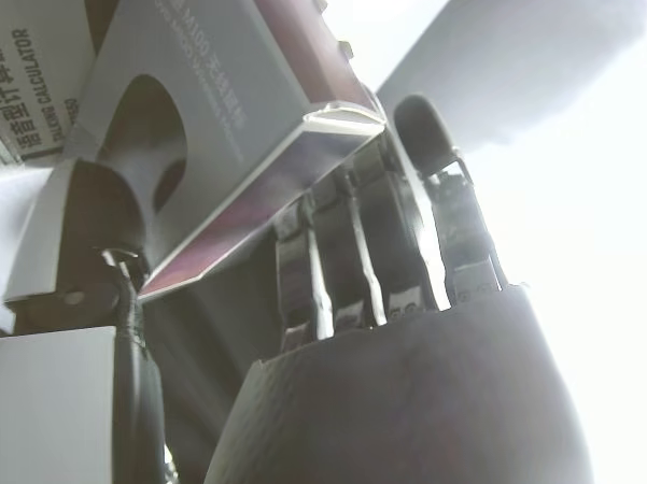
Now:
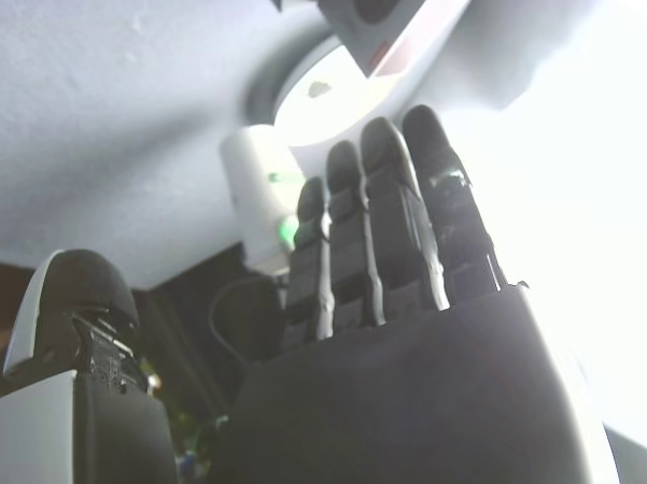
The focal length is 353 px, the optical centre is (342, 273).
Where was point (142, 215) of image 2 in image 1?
out of view
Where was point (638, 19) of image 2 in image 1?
[500, 189]
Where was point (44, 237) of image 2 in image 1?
out of view
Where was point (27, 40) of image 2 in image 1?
out of view
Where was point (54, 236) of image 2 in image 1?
out of view
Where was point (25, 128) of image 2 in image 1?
out of view
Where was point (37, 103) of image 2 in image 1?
out of view
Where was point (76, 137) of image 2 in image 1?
out of view
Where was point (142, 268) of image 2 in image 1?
out of view
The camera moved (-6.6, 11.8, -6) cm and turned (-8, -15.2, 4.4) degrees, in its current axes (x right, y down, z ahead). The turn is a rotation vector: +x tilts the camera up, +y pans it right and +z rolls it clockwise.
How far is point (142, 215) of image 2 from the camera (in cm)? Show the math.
In image 1: out of view, so can't triangulate
Estimated depth ≈ 45.1 cm
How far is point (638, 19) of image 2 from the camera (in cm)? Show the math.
In image 1: (500, 189)
Lens distortion: too large to triangulate
Estimated depth ≈ 37.1 cm
